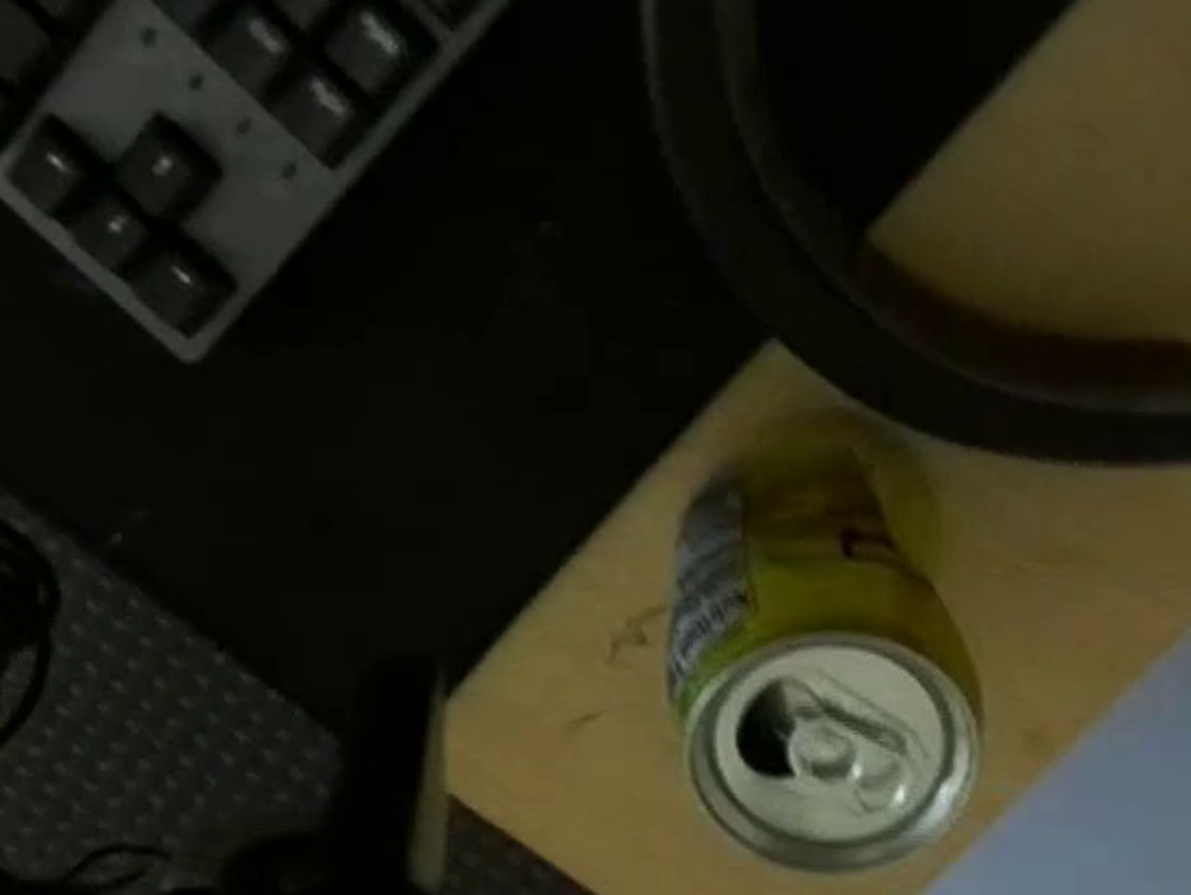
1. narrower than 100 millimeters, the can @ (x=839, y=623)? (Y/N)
Y
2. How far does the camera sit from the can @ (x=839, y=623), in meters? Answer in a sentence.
The can @ (x=839, y=623) lies at roughly 0.289 meters from the camera.
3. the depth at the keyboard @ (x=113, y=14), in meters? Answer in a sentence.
The camera sees the keyboard @ (x=113, y=14) at a depth of 0.358 meters.
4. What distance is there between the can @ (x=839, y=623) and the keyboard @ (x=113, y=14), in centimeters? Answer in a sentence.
Measured in 3D, the distance from the can @ (x=839, y=623) to the keyboard @ (x=113, y=14) is 21.4 centimeters.
